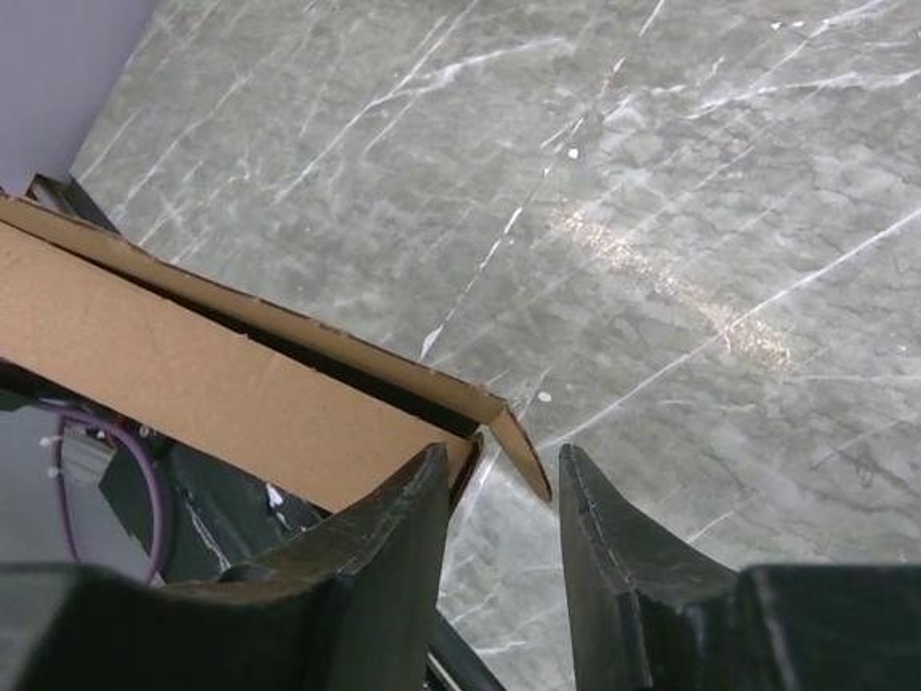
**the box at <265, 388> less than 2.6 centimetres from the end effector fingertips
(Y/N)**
N

